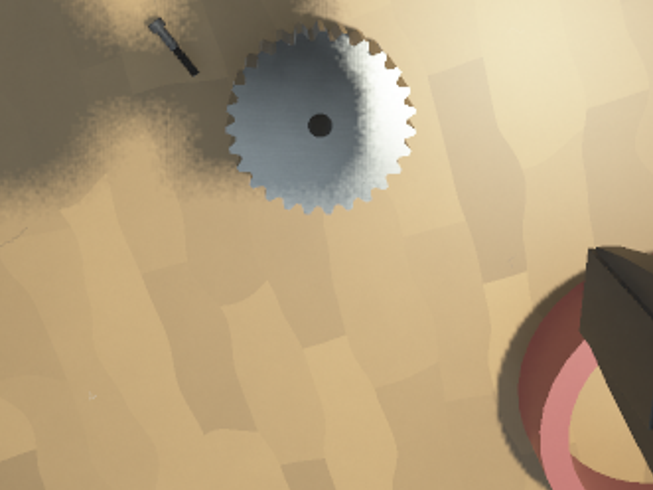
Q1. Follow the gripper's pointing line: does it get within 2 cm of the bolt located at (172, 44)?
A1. nope

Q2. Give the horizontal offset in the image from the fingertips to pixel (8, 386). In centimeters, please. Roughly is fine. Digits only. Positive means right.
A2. -9

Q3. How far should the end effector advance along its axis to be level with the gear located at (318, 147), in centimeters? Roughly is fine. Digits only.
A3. 9

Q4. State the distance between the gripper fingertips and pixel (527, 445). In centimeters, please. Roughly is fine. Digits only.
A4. 17

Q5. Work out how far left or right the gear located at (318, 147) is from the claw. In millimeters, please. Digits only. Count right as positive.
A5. +13

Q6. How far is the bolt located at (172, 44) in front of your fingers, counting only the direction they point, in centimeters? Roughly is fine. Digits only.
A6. 11

